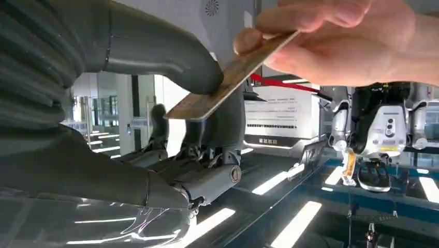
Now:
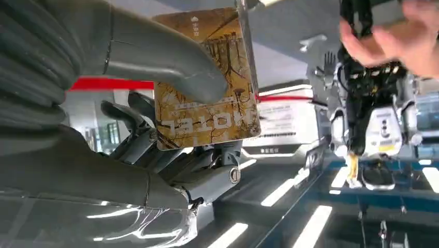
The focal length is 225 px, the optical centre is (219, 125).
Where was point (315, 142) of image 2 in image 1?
[314, 138]
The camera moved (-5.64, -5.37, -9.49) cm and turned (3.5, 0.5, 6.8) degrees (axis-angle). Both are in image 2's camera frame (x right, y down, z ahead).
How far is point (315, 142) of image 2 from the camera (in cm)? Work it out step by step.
Same point in image 1: (314, 138)
Lens distortion: small
Without the rotation = (314, 138) rotated by (-3.5, -0.5, -6.8) degrees = (314, 140)
Parallax in y = 140 - 142 = -2 px, too small to triangulate
Depth by eye ≈ 727.2 cm
